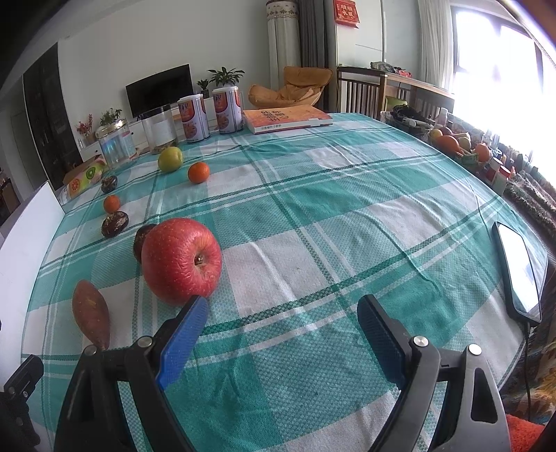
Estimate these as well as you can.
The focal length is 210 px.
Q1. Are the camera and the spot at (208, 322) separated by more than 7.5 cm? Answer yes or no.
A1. yes

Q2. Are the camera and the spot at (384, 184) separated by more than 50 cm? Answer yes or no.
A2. no

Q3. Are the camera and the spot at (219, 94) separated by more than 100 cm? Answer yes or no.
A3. no

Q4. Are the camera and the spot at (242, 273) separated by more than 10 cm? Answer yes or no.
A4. yes

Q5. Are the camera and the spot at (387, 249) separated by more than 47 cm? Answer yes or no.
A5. no

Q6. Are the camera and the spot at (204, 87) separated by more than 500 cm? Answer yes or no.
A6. no

